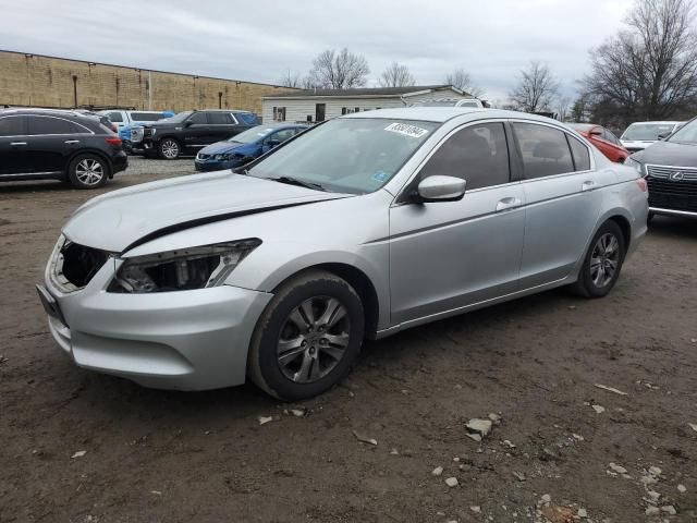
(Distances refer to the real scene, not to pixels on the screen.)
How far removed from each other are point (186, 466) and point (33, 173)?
10.4 metres

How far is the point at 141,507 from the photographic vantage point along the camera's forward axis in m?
2.40

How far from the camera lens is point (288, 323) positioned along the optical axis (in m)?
3.06

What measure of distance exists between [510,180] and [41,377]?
10.8 ft

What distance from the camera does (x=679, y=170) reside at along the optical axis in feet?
26.2

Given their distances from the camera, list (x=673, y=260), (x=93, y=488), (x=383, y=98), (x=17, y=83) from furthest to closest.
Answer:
(x=17, y=83) > (x=383, y=98) > (x=673, y=260) > (x=93, y=488)

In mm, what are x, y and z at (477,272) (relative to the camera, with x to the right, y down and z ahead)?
(861, 76, 3941)

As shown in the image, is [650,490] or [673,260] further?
[673,260]

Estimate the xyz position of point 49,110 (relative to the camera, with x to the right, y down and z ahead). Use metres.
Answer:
(-5.95, -3.00, 11.77)

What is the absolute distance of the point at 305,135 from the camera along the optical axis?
185 inches

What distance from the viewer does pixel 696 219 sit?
7.87m

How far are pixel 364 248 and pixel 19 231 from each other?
6248mm

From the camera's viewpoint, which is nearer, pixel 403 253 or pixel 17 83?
pixel 403 253

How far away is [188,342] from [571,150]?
3.59 m

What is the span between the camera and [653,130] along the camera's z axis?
16062 mm

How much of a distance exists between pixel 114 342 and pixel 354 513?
1379mm

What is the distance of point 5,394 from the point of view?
3.26 m

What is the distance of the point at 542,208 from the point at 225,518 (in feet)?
10.2

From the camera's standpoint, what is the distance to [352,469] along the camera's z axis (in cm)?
269

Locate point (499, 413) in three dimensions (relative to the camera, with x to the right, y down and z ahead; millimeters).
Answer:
(818, 824, 3205)

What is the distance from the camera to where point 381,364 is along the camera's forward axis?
3.79 m

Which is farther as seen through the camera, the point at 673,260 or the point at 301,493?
the point at 673,260

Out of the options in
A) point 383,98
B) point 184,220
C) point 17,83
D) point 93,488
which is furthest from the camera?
point 17,83
